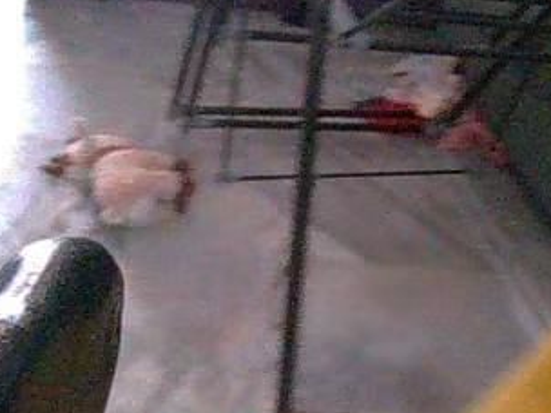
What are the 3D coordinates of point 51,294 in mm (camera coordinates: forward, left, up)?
(84, 25, -10)

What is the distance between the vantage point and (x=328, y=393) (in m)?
0.99

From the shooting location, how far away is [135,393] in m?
0.94

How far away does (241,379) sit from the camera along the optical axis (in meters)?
0.98

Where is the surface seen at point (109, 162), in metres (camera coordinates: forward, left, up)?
(1.162, 0.256, 0.068)

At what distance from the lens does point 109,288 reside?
9.9cm

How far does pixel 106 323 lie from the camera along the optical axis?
98 millimetres

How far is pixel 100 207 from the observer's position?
45.47 inches

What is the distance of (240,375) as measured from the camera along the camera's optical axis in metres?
0.99

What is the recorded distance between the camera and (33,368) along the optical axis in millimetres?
72

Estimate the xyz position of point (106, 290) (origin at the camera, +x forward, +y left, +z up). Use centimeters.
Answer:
(9.8, 2.2, -1.1)

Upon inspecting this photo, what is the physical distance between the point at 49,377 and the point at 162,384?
91.6cm

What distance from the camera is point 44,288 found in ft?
0.28
